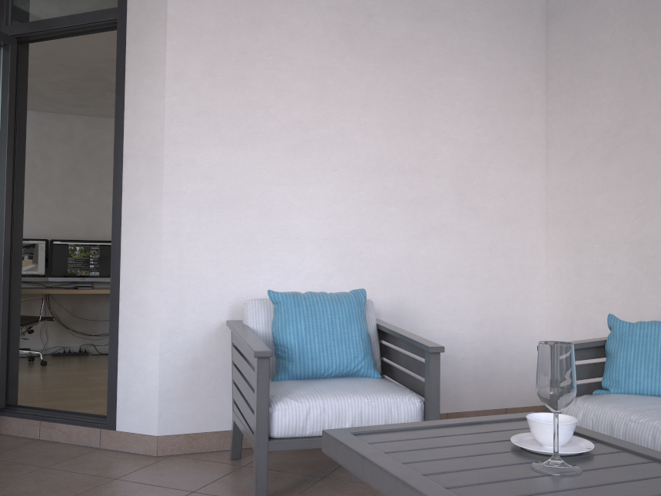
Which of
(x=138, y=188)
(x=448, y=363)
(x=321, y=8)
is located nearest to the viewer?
(x=138, y=188)

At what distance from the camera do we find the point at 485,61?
4.02 metres

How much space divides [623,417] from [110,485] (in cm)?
206

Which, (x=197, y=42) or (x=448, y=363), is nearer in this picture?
(x=197, y=42)

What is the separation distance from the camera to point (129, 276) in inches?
133

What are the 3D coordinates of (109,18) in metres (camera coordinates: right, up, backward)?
(-1.13, 1.18, -3.49)

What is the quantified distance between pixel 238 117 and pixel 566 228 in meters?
2.00

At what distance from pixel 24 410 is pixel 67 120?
190 inches

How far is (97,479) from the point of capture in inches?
116

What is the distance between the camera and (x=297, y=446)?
2.67m

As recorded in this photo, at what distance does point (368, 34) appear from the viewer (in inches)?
147

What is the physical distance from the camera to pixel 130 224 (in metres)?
3.40

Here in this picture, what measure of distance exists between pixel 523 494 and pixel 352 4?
2987mm

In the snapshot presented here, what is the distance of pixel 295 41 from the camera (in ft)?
11.8

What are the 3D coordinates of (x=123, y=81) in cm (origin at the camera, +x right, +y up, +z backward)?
(-104, 84, -344)

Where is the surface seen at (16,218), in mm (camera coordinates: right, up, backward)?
(-1768, 169, -3870)

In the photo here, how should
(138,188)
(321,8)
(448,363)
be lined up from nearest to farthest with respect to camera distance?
(138,188)
(321,8)
(448,363)

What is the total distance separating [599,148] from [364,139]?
1.30 m

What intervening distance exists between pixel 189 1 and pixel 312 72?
711 millimetres

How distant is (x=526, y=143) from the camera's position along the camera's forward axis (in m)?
4.12

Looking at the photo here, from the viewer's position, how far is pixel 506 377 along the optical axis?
402 centimetres

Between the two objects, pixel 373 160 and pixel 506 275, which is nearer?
pixel 373 160

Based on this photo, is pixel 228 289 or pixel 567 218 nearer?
pixel 228 289
